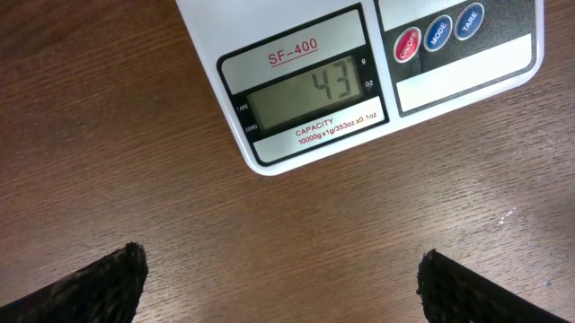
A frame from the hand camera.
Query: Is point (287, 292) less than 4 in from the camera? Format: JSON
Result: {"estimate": false}
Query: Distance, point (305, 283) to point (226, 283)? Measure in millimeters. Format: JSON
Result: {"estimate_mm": 49}
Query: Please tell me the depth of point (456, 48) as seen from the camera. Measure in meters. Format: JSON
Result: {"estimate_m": 0.14}
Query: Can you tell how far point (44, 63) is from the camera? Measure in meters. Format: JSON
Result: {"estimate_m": 0.15}
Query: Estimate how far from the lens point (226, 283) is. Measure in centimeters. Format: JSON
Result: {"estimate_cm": 18}
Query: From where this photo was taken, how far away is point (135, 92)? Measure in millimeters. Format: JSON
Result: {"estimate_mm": 154}
